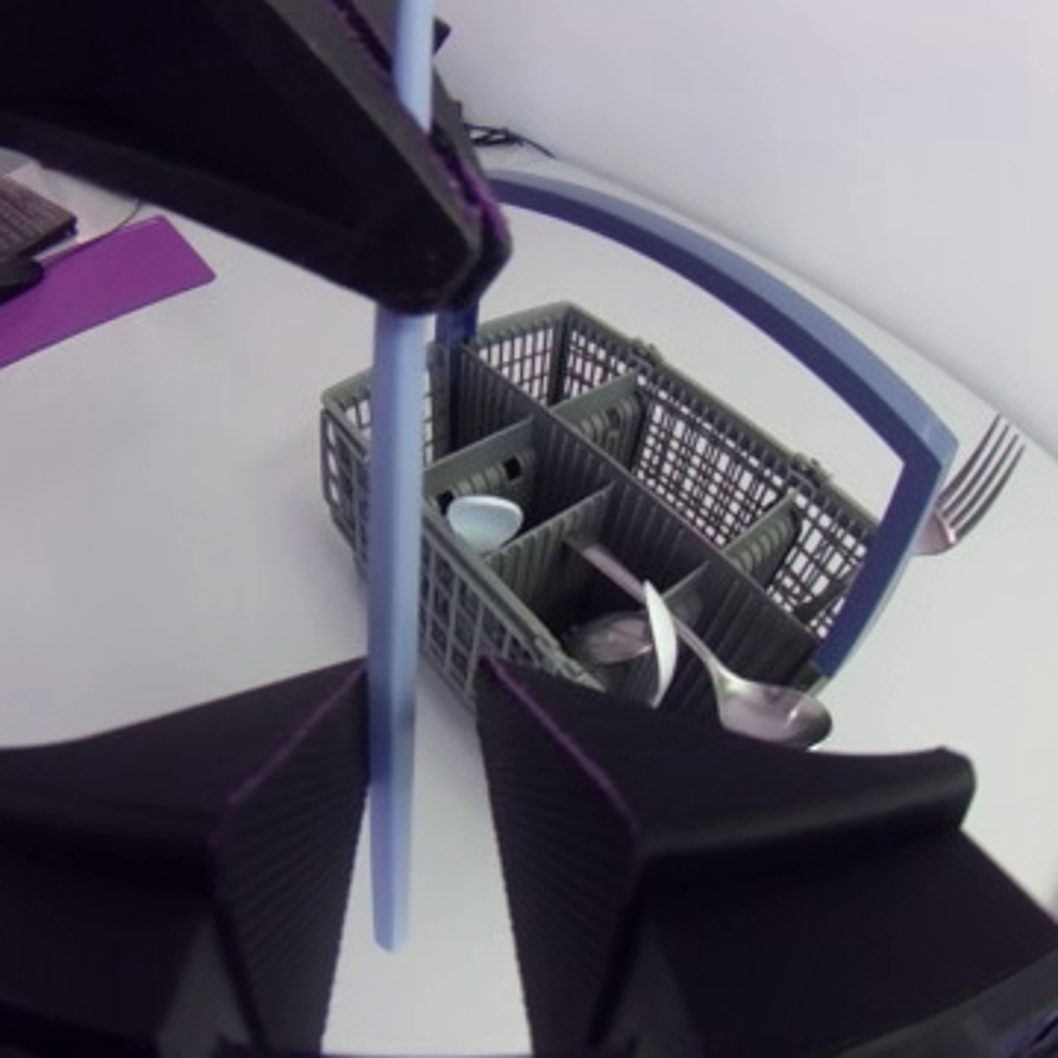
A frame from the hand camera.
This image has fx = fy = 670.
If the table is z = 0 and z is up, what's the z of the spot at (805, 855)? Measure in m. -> Around 0.249 metres.
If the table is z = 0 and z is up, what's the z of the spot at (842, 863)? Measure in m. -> Around 0.248 metres.
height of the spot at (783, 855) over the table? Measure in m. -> Around 0.250 metres.
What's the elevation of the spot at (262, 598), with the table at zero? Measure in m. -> Around 0.000 metres.
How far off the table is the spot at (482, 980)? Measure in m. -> Around 0.000 metres.
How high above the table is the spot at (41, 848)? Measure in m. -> Around 0.246 metres.
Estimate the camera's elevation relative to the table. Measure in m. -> Around 0.295 metres.
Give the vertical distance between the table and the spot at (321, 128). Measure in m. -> Around 0.278 metres.
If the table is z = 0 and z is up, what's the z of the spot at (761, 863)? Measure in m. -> Around 0.249 metres.
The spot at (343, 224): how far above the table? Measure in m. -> Around 0.268 metres.
